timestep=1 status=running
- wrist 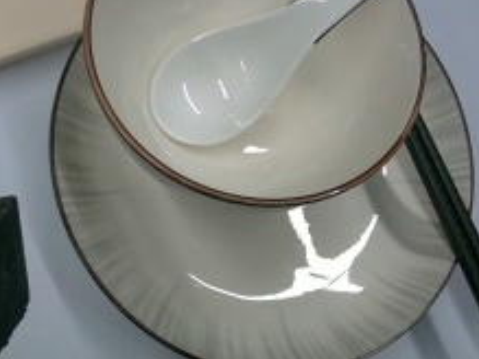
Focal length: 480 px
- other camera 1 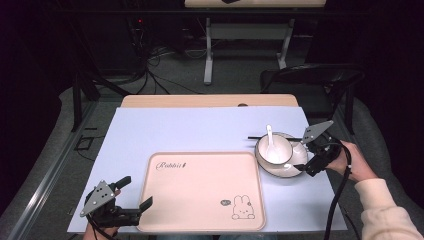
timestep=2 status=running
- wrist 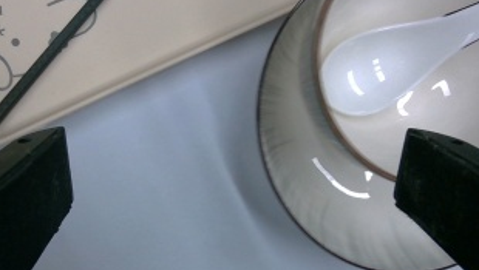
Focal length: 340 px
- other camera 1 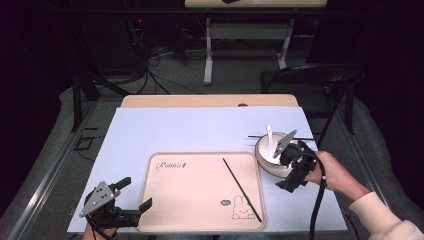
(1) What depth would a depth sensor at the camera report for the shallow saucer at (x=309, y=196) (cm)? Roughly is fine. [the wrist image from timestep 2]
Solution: roughly 20 centimeters
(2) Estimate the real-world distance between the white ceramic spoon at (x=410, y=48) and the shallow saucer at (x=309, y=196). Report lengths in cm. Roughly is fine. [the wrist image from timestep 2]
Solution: roughly 10 centimeters
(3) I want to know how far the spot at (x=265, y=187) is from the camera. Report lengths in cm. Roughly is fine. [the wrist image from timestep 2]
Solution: roughly 21 centimeters
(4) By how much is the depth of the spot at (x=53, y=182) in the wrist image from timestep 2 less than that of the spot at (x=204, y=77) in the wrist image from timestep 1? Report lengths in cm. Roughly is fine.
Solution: 11 centimeters
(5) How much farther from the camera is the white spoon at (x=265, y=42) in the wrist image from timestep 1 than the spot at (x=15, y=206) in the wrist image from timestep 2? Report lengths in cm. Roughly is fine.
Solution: 13 centimeters
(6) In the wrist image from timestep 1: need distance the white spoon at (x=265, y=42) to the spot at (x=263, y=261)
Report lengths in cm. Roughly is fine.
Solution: roughly 9 centimeters
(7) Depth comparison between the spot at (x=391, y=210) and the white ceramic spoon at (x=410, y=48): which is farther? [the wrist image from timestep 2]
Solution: the spot at (x=391, y=210)
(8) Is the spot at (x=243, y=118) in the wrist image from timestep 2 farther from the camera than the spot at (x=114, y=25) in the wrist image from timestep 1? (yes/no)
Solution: yes
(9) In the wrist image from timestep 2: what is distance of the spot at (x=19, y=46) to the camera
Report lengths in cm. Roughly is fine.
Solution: roughly 18 centimeters
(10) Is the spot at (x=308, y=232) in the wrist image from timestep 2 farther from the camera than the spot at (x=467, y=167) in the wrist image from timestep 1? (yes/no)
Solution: no
